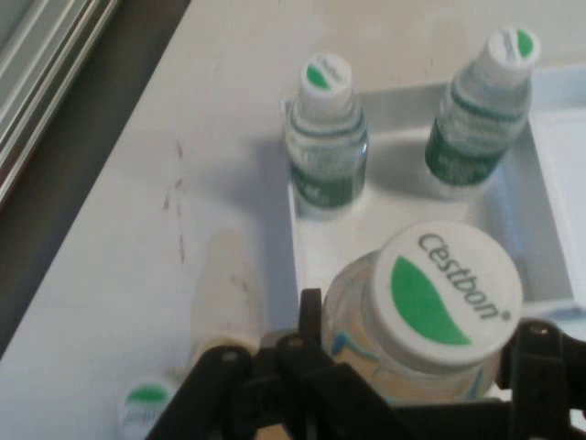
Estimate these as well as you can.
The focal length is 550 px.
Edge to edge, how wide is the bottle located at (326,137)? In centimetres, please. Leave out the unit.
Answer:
5.6
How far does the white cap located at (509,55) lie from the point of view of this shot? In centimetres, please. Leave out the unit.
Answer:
33.8
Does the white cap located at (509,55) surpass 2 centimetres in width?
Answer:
Yes
